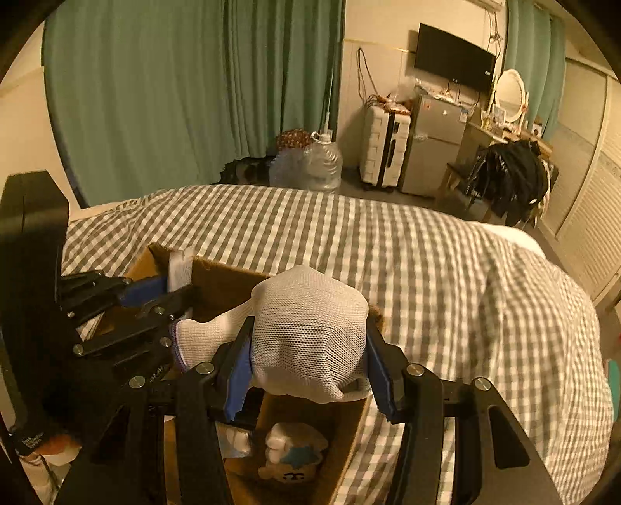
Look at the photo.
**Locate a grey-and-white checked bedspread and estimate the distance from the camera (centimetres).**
<427, 272>, 27.2 centimetres

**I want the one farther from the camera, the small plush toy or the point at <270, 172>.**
the point at <270, 172>

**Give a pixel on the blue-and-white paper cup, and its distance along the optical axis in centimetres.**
not in the image

